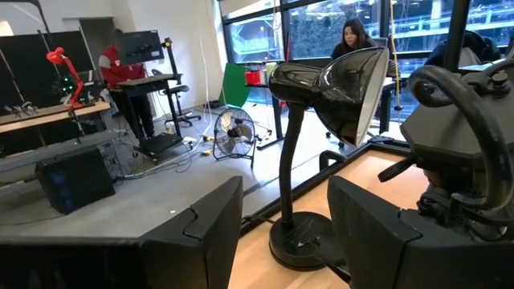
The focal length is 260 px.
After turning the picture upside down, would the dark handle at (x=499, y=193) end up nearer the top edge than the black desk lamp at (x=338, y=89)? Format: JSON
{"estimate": "yes"}
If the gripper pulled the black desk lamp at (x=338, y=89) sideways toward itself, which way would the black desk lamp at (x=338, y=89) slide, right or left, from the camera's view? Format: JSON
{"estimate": "left"}
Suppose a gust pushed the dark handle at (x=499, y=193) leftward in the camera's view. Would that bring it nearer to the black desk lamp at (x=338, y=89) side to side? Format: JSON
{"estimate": "yes"}
